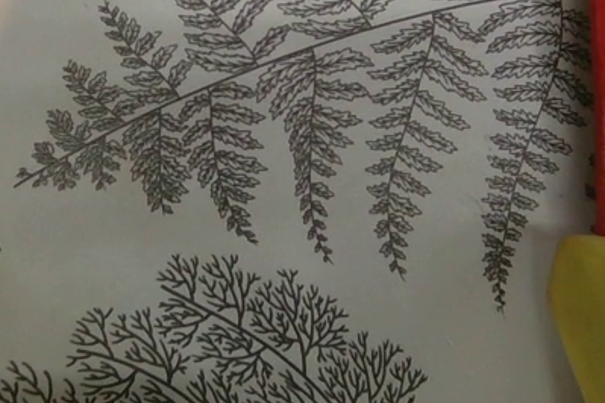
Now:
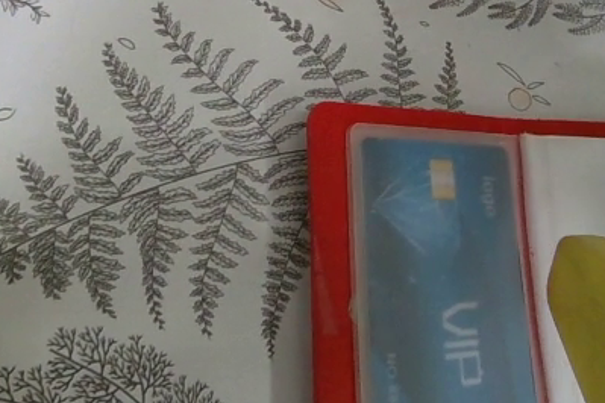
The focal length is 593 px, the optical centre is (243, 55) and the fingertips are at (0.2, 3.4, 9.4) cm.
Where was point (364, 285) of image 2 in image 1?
out of view
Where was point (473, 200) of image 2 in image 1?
out of view
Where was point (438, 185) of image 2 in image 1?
out of view
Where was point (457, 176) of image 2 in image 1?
out of view
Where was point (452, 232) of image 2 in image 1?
out of view
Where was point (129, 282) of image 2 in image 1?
[275, 190]
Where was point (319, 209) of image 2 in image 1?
out of view
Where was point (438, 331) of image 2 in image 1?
out of view
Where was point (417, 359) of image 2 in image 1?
out of view
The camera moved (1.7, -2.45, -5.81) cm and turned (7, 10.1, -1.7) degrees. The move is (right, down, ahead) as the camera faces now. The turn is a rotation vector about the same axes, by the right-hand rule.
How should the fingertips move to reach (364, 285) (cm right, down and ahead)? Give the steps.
Match in image 1: out of view, so can't triangulate
Estimated depth ≈ 15.2 cm
Right of the camera = (x - centre x) · depth / focal length = (364 - 243) · 15.2 / 593 = 3.1 cm
Down from the camera = (y - centre y) · depth / focal length = (285 - 55) · 15.2 / 593 = 5.9 cm
From the fingertips = (right, down, depth) - fingertips = (3.1, 5.9, 15.2) - (0.2, 3.4, 9.4) = (2.9, 2.5, 5.8) cm
Would closing now pinch that exact spot? no
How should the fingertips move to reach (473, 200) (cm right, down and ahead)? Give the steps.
Match in image 1: out of view, so can't triangulate
Estimated depth ≈ 17.1 cm
Right of the camera = (x - centre x) · depth / focal length = (473 - 243) · 17.1 / 593 = 6.6 cm
Down from the camera = (y - centre y) · depth / focal length = (200 - 55) · 17.1 / 593 = 4.2 cm
From the fingertips = (right, down, depth) - fingertips = (6.6, 4.2, 17.1) - (0.2, 3.4, 9.4) = (6.4, 0.8, 7.7) cm
Would closing now pinch that exact spot? no
